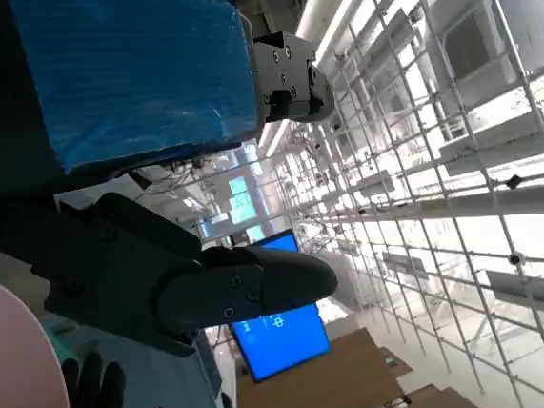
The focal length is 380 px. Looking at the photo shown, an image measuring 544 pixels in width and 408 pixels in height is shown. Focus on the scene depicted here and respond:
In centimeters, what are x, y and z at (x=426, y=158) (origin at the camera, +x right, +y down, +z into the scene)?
(147.9, -43.3, 360.3)

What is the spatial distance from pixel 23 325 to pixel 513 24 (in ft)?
9.616

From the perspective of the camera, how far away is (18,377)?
30.1cm

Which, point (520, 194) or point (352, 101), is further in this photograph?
point (352, 101)

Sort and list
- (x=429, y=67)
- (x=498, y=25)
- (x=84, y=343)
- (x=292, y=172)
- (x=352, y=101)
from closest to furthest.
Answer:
(x=84, y=343) → (x=498, y=25) → (x=429, y=67) → (x=352, y=101) → (x=292, y=172)

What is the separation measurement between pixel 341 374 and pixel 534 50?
3195mm

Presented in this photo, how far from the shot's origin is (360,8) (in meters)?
3.905

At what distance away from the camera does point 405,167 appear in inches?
156.80

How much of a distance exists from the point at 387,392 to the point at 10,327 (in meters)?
4.035

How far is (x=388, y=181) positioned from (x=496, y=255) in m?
1.505

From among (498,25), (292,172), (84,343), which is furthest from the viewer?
(292,172)

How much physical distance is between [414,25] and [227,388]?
3.149 meters

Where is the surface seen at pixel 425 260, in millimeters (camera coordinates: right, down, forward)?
(1716, 636, 4189)

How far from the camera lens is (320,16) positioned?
4276mm

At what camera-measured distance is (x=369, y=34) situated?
388.4cm

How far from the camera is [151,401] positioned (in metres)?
1.010

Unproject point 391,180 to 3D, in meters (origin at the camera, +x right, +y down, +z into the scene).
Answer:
(1.365, -0.266, 4.312)

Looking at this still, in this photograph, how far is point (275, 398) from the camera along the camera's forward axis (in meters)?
3.534

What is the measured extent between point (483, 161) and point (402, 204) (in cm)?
133.1

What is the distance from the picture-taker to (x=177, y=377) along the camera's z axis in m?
1.024

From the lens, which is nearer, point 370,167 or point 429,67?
point 429,67

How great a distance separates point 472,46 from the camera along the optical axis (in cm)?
268.7
